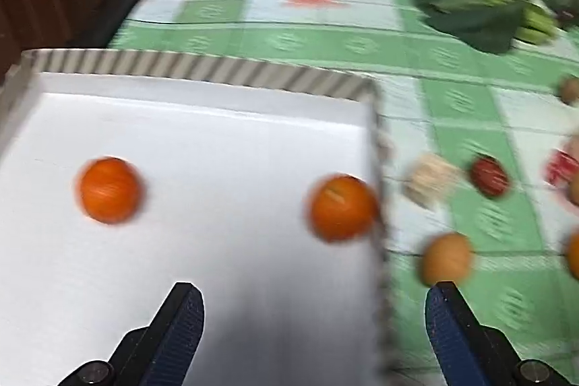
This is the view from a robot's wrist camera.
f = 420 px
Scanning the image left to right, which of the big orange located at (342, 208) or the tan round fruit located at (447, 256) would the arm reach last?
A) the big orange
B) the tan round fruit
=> B)
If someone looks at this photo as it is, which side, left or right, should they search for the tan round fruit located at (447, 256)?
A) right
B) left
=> A)
